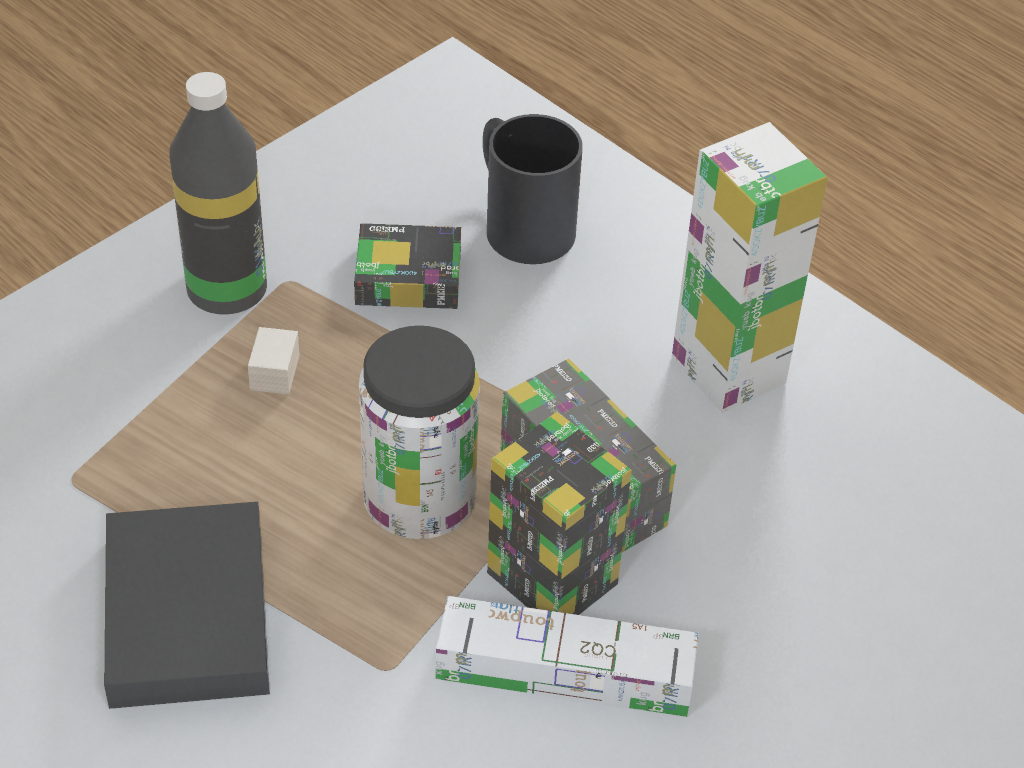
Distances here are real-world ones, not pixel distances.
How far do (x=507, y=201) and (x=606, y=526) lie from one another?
36.7 centimetres

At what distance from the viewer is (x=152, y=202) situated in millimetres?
2796

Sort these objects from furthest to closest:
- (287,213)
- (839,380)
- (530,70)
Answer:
(530,70), (287,213), (839,380)

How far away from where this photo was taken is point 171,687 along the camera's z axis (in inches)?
53.65

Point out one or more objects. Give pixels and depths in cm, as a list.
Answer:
- bottle (217, 202): 154.2 cm

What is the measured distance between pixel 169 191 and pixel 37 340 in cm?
123.2

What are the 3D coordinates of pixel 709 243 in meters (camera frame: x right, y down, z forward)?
(0.150, -0.107, 1.492)

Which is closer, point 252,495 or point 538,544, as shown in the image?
point 538,544

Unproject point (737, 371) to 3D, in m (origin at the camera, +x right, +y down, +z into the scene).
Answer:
(0.178, -0.010, 1.549)

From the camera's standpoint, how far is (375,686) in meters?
1.394

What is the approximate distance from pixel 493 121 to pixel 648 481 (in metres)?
0.402

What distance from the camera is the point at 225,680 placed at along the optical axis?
1.365 meters

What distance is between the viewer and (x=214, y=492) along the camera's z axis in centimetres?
150.6

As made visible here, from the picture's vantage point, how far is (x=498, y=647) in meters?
1.372

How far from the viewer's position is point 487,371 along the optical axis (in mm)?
1601

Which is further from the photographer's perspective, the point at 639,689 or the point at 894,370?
the point at 894,370

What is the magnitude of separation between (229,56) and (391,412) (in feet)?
5.767

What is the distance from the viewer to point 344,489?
1.512 metres
